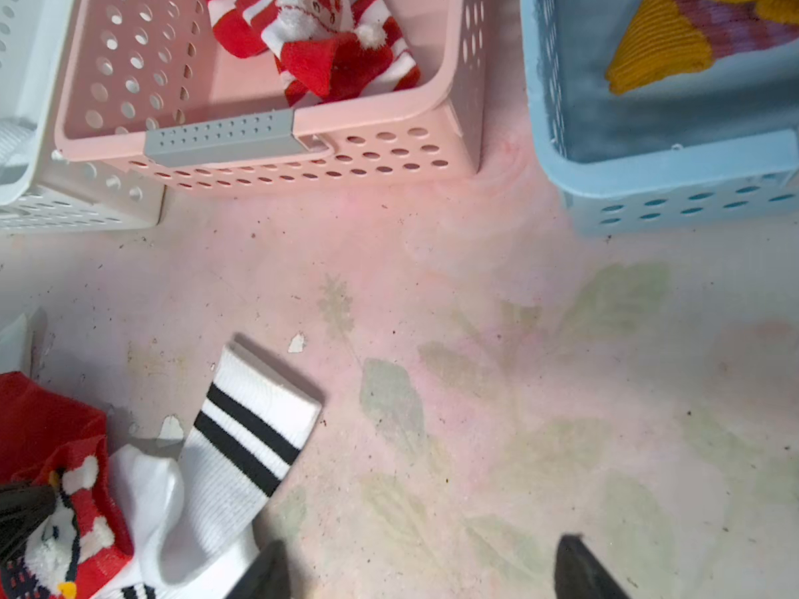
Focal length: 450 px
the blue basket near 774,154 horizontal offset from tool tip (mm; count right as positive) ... +97
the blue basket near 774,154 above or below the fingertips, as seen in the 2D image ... above
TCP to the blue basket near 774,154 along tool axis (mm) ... 62
